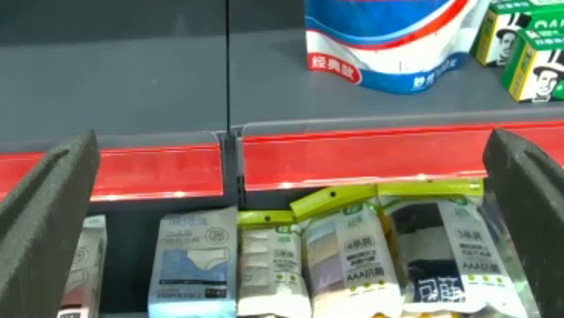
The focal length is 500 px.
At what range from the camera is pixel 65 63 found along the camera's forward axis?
442 millimetres

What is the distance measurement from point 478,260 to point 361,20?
16.91 inches

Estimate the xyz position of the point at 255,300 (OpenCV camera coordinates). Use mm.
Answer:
(-34, 189, 692)

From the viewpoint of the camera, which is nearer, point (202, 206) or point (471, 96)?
point (471, 96)

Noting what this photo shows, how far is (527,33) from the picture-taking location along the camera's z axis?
0.382m

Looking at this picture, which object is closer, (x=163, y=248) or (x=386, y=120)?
(x=386, y=120)

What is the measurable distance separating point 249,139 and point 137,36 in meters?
0.190

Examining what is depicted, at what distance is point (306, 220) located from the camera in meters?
0.802

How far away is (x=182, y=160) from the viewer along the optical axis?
0.364m

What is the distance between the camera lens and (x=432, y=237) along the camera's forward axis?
0.700 metres

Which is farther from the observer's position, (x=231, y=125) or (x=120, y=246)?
(x=120, y=246)

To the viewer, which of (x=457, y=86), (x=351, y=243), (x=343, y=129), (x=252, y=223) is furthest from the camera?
(x=252, y=223)

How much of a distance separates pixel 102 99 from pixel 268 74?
134 mm

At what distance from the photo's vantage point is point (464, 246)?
0.687 m

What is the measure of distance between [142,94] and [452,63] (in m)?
0.244

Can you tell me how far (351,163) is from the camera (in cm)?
37.1

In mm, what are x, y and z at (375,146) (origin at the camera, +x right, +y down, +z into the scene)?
(66, -9, 370)

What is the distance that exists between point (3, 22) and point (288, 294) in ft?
1.539

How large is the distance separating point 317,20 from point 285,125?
3.19 inches

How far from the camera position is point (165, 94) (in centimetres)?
40.5

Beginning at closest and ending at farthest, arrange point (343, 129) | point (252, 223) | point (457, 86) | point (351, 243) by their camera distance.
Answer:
point (343, 129)
point (457, 86)
point (351, 243)
point (252, 223)

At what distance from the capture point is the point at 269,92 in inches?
15.76

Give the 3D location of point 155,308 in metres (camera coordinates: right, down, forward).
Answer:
(-0.168, 0.199, 0.683)
